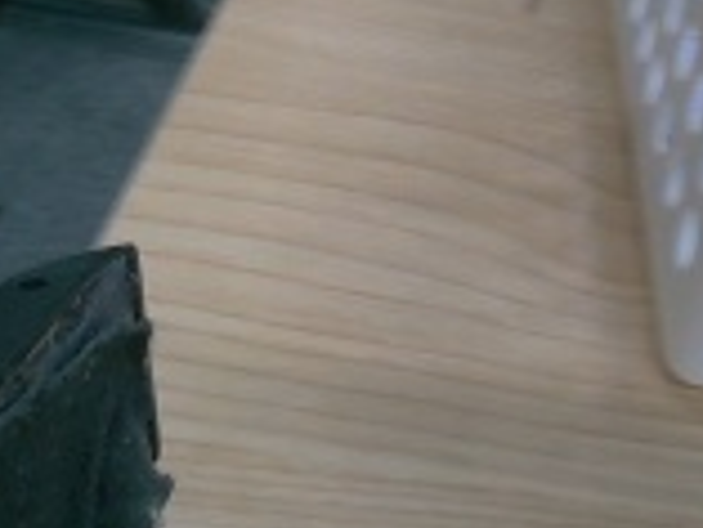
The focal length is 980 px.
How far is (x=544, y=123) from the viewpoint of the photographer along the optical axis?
0.203m

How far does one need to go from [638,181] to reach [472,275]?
42mm

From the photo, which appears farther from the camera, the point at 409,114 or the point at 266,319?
the point at 409,114

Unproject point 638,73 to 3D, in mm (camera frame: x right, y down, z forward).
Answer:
(60, -40, 196)

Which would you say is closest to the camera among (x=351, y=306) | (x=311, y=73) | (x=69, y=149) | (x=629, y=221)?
(x=351, y=306)

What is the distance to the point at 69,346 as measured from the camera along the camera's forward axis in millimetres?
82

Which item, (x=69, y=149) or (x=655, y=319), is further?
(x=69, y=149)

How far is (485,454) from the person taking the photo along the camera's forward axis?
14.1 cm

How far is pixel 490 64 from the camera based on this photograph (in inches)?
8.56

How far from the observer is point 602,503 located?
13.5 cm

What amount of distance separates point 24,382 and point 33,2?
146.3 centimetres

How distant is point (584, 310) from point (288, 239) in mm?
52

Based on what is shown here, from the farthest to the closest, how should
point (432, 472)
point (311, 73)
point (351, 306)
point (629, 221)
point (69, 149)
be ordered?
point (69, 149) → point (311, 73) → point (629, 221) → point (351, 306) → point (432, 472)

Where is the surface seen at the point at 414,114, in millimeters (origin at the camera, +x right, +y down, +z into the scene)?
(14, -31, 201)

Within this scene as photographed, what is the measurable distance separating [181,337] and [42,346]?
0.245 feet

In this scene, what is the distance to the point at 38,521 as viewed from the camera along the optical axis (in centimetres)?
7.5

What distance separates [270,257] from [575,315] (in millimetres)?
53

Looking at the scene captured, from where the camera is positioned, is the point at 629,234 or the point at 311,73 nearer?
the point at 629,234

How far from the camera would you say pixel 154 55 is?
1361mm

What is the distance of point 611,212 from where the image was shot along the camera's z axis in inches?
7.22

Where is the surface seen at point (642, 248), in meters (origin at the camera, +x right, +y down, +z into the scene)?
(0.054, -0.003, 0.176)

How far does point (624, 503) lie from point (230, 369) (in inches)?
2.42

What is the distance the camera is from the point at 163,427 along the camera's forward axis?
0.463 ft
